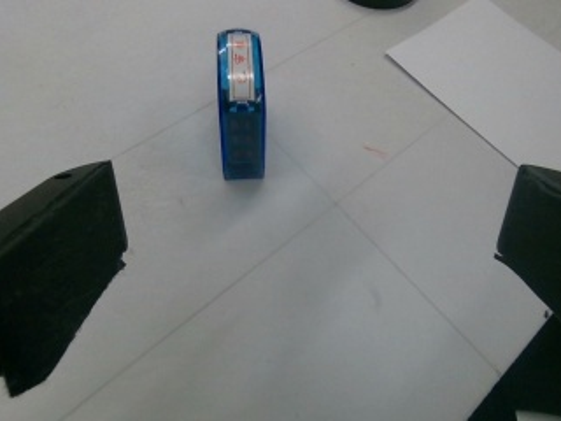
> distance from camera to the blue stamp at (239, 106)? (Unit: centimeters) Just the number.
15.4
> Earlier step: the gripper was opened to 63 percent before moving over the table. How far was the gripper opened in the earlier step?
63 percent
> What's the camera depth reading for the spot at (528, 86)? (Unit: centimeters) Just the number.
24.0
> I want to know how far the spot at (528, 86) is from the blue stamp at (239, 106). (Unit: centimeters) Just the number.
19.9
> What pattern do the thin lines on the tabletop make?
Thin, faint grey lines cross each other, forming a grid-like pattern.
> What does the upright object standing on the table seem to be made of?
It seems to be made of shiny, see-through plastic.
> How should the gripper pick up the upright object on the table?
Close the jaws gently on its opposite sides and lift it straight up so it doesn't tip over.
